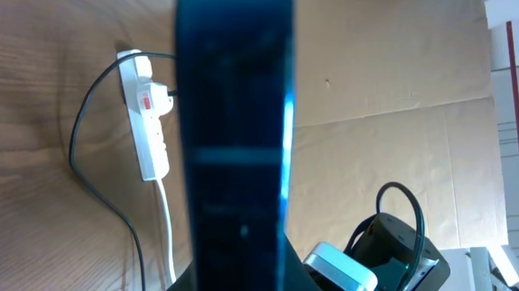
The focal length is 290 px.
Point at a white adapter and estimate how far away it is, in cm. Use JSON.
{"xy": [150, 102], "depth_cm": 42.9}
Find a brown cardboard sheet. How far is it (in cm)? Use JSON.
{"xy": [426, 148], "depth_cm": 80.3}
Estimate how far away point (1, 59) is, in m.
0.255
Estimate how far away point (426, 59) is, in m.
0.777
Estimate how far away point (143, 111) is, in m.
0.432
